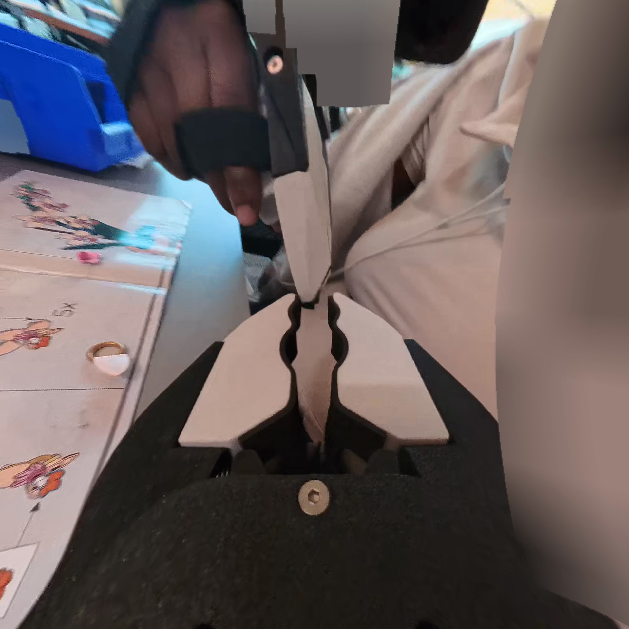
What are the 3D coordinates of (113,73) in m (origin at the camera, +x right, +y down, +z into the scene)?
(-0.092, -0.111, 0.122)

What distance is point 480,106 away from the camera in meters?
0.221

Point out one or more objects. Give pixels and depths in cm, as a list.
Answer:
- grey table [204, 272]: 26.2 cm
- blue bin [58, 112]: 28.5 cm
- printed instruction sheet [68, 306]: 18.6 cm

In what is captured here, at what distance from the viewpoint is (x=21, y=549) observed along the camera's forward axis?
0.100 metres

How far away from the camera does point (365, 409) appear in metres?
0.070

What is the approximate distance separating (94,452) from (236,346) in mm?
105

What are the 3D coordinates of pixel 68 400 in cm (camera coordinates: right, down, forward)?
(-13.3, 4.7, 14.3)

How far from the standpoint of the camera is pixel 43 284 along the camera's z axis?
0.193 meters

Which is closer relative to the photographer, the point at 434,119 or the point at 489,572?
the point at 489,572

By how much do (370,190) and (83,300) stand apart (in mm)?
253

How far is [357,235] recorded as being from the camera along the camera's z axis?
0.985 ft

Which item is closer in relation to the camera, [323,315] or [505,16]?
[323,315]

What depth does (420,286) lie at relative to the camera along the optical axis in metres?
0.213

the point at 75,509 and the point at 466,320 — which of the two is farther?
the point at 466,320

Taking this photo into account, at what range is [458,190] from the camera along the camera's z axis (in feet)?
0.732

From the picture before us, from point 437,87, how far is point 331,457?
1.001ft

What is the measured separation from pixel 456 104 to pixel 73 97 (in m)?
0.380

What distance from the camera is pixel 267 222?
0.150 m
